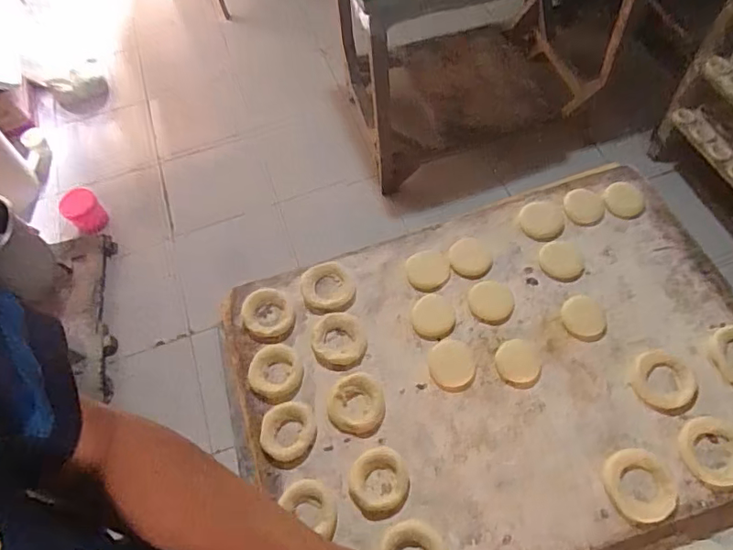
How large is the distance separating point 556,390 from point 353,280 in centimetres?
28.2

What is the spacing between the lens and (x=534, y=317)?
25.47 inches

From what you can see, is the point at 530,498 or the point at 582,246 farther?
the point at 582,246

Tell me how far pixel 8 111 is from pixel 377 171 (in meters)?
1.431

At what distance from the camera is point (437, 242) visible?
0.705 meters

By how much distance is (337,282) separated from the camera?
2.270 ft

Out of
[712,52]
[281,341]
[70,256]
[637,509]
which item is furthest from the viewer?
[70,256]

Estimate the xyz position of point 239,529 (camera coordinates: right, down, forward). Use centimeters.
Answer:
(-10.2, 20.5, 42.9)

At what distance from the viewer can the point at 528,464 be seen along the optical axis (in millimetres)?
561

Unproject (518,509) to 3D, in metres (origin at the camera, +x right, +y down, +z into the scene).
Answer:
(0.157, 0.242, 0.541)

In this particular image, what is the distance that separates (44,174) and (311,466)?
6.325ft

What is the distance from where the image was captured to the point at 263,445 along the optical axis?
595 mm

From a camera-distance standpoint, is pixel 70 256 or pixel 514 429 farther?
pixel 70 256

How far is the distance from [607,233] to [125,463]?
61.8 centimetres

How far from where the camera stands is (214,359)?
171.8 centimetres

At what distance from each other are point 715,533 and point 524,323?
0.287 m

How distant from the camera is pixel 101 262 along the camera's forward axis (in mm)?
1884

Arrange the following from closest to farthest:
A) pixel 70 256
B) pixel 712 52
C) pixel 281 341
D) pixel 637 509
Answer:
pixel 637 509
pixel 281 341
pixel 712 52
pixel 70 256

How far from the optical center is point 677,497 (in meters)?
0.531

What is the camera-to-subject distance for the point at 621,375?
0.602m

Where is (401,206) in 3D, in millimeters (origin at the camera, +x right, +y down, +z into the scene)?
(140, -269, 2078)

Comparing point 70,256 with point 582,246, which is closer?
point 582,246

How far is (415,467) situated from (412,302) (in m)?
0.200
